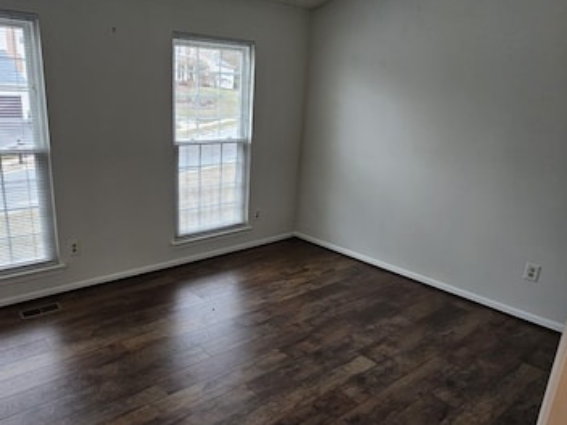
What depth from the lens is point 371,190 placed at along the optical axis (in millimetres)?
3948

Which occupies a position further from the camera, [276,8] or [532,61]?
[276,8]

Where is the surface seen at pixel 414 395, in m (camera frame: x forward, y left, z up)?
(2.27, -0.66, -0.95)

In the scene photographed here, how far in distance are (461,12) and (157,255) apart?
2.99 metres

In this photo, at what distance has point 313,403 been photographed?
2101mm

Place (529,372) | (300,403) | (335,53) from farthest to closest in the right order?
(335,53), (529,372), (300,403)

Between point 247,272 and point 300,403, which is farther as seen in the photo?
point 247,272

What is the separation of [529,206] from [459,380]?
54.3 inches

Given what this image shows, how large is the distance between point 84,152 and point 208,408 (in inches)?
76.5

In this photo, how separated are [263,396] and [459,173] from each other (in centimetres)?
229

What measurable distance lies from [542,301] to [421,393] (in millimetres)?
1403

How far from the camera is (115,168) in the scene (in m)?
2.99

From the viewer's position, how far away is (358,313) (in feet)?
10.1

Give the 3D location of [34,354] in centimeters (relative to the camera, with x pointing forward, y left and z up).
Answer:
(218, 144, -83)

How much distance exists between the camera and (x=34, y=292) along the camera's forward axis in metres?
2.77

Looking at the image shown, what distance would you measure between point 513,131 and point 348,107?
4.45 ft

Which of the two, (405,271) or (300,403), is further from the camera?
(405,271)

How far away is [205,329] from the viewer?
264cm

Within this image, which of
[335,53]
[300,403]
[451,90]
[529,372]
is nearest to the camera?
[300,403]

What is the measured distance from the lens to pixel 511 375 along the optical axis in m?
2.55

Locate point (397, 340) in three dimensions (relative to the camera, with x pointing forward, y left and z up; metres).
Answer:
(2.78, -0.70, -0.82)

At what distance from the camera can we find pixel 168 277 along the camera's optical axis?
3358 millimetres

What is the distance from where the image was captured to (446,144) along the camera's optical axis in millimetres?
3427
